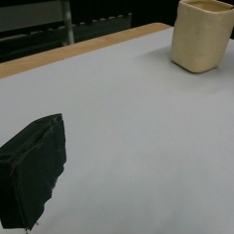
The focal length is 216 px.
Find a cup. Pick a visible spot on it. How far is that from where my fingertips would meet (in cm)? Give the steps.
Where the fingertips would meet: at (153, 133), depth: about 11.4 cm
Cup: at (203, 34), depth: about 35.3 cm
Ahead = object depth - fingertip depth = 35.3 - 11.4 = 23.9 cm
Right of the fingertips: about 10.4 cm
Down from the fingertips: about -14.8 cm
Straight-line distance = sqrt(ahead^2 + right^2 + down^2) = sqrt(23.9^2 + 10.4^2 + (-14.8)^2) = 30.0 cm
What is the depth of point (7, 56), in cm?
169.8
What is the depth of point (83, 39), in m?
2.078
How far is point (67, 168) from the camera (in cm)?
23.1
